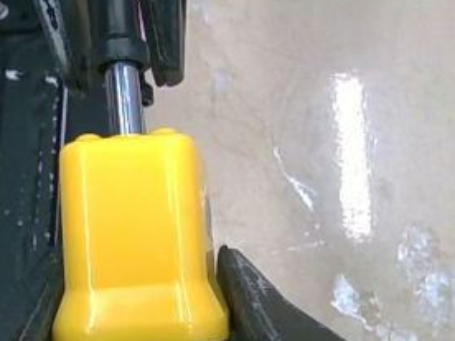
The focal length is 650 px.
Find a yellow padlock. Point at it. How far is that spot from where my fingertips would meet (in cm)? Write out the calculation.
Where the fingertips would meet: pixel (148, 261), depth ≈ 14.9 cm
Yellow padlock: pixel (136, 226), depth ≈ 10.1 cm
Forward = object depth − fingertip depth = 10.1 − 14.9 = -4.8 cm
Right of the fingertips ≈ -0.2 cm
Down from the fingertips ≈ -1.1 cm
Total distance = √(forward² + right² + down²) = √((-4.8)² + (-0.2)² + (-1.1)²) = 4.9 cm
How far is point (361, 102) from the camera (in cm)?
41.6
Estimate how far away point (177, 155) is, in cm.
10.4
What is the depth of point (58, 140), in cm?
43.7
